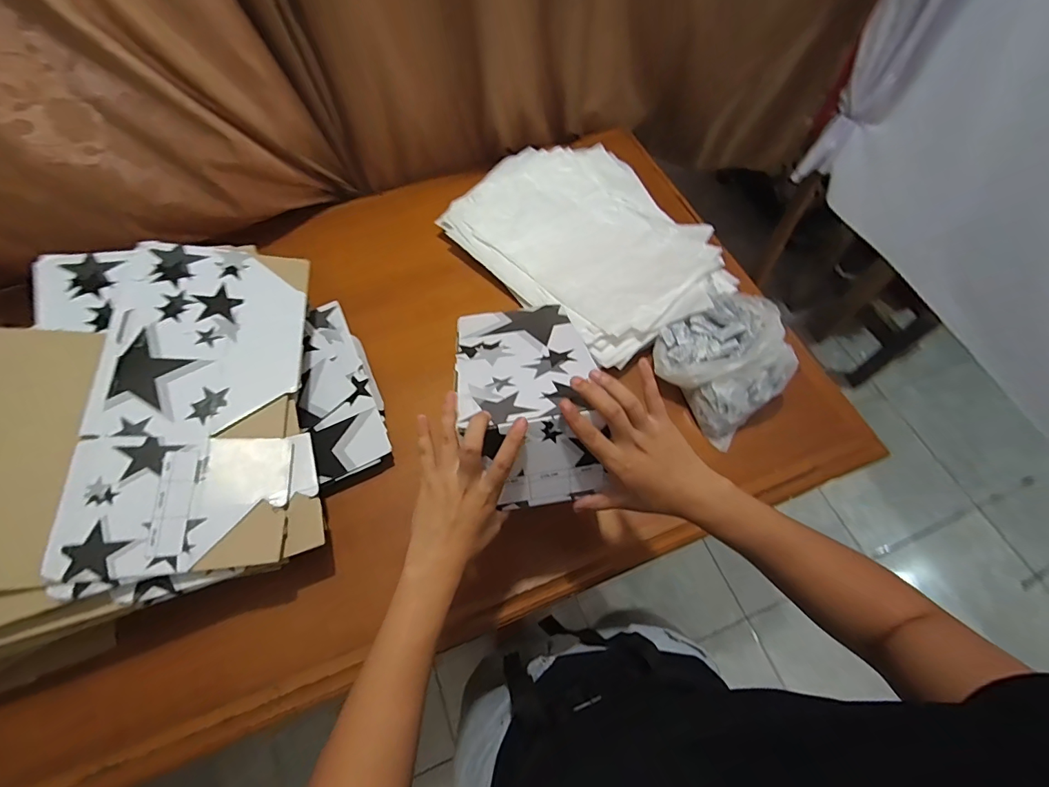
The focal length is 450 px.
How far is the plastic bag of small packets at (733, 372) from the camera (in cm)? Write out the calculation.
Edges: (668, 383), (774, 302)
Actual size ≈ 18.8 cm
Size in the image = √((774 - 668)² + (383 - 302)²) = 133 px
Depth = focal length × actual size / size in the image = 450 × 18.8 / 133 = 63.6 cm
